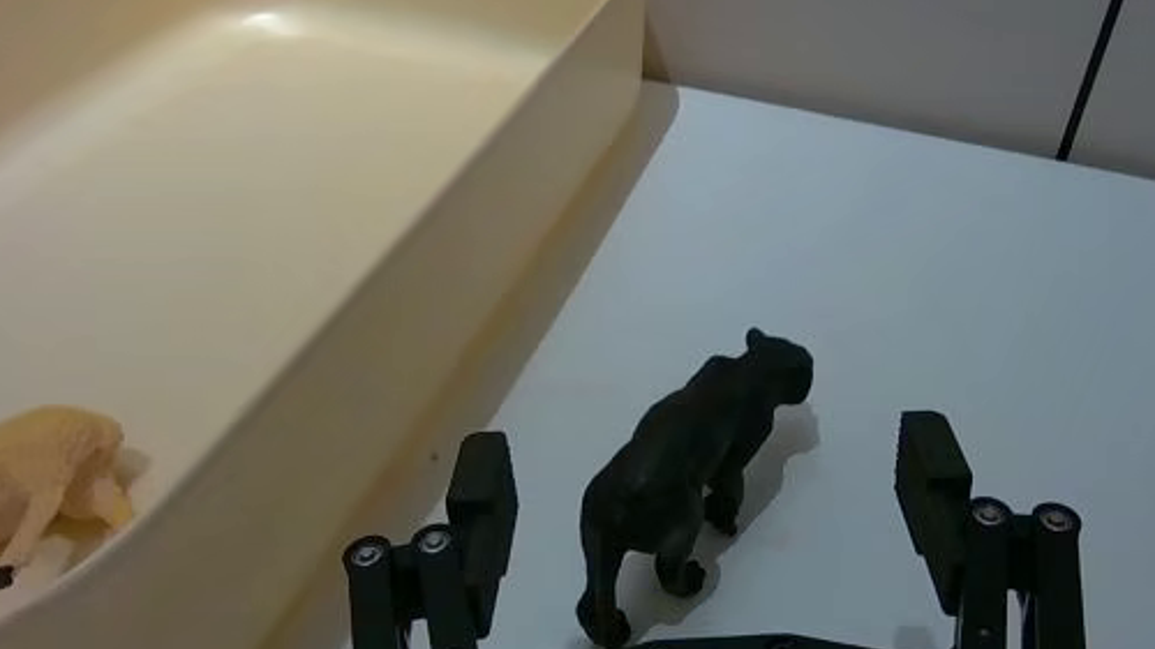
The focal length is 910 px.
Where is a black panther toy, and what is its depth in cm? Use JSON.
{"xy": [689, 460], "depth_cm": 21.7}
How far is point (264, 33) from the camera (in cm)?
45.1
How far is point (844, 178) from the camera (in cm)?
38.2
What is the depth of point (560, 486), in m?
0.271
